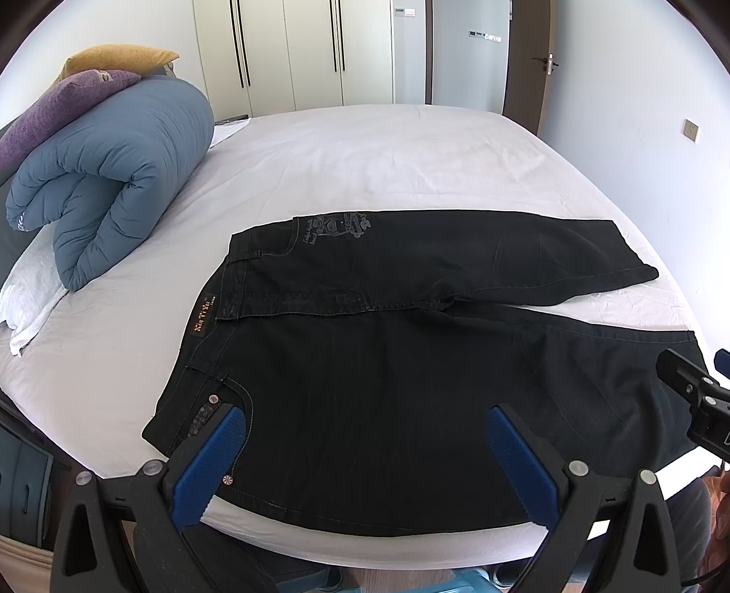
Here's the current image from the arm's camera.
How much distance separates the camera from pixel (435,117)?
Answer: About 92.9 cm.
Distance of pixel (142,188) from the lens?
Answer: About 43.8 cm.
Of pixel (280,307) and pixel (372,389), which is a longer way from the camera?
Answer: Pixel (280,307).
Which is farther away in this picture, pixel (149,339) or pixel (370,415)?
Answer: Pixel (149,339).
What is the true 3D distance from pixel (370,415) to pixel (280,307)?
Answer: About 16.8 cm.
